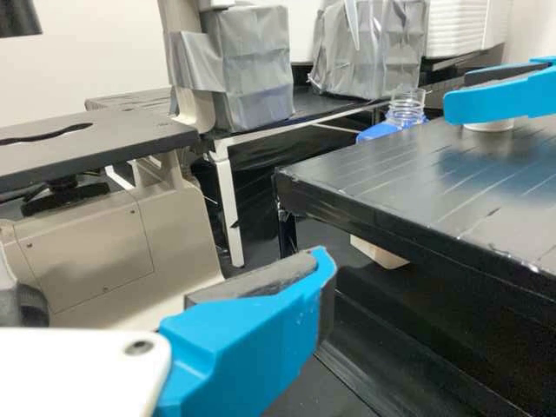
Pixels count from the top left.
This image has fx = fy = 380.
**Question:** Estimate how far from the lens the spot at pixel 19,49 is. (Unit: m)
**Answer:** That's 0.706 meters.

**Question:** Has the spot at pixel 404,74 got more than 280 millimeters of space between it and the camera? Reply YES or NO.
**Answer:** YES

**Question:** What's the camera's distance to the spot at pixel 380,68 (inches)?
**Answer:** The spot at pixel 380,68 sits about 18.1 inches away.

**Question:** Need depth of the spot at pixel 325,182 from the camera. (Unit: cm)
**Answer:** The camera is 25.1 centimeters from the spot at pixel 325,182.

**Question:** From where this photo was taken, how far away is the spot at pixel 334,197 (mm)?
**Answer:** Roughly 238 millimeters from the viewpoint.

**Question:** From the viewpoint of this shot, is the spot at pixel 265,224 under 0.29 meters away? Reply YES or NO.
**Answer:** NO

